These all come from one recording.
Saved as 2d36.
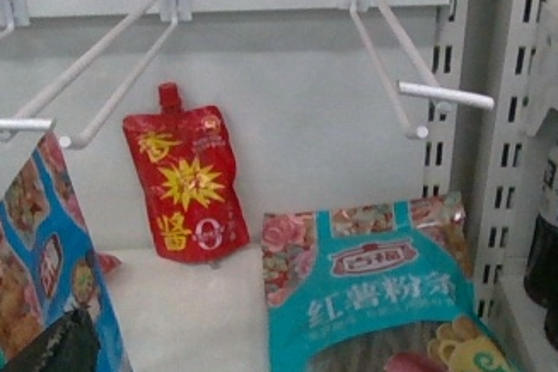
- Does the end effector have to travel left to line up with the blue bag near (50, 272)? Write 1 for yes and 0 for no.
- 1
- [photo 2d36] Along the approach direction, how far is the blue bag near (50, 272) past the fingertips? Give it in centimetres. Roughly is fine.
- 24 cm
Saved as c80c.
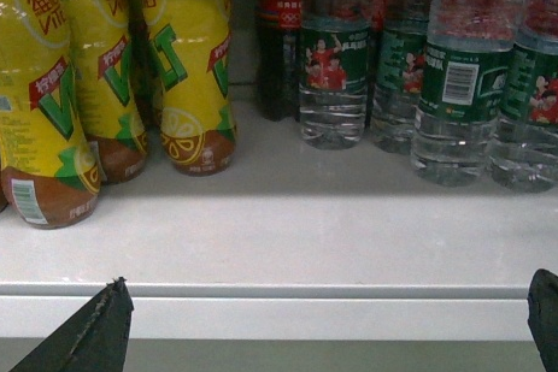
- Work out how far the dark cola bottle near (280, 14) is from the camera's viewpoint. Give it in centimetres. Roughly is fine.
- 47 cm
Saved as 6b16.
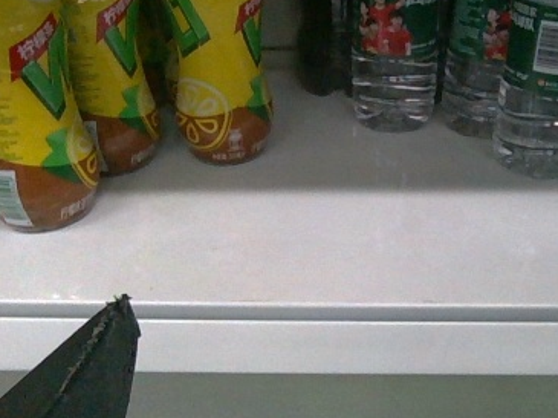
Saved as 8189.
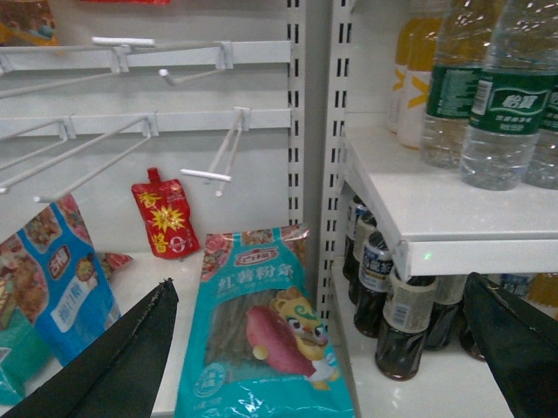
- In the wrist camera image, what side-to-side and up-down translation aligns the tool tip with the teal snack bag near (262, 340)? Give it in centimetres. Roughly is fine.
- left 4 cm, then down 29 cm
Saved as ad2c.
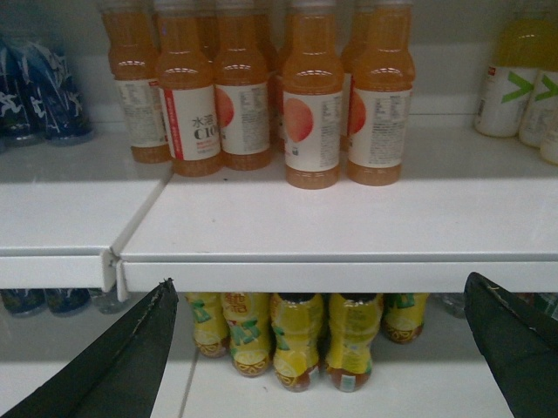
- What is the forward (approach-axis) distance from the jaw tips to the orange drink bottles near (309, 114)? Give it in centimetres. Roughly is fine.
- 28 cm
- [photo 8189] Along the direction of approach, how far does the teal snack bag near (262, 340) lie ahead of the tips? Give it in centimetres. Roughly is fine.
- 23 cm
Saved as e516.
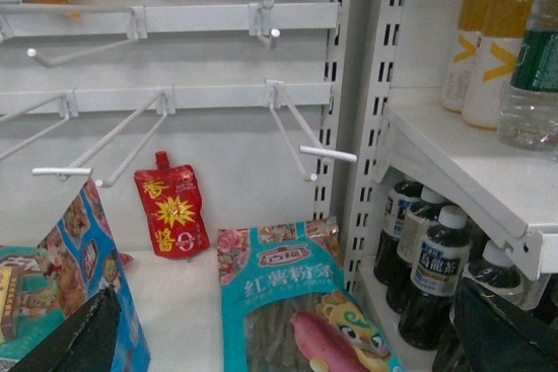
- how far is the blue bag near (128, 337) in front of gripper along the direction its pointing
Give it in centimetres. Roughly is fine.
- 24 cm
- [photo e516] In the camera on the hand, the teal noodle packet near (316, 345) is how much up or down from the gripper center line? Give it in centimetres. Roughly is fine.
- down 28 cm
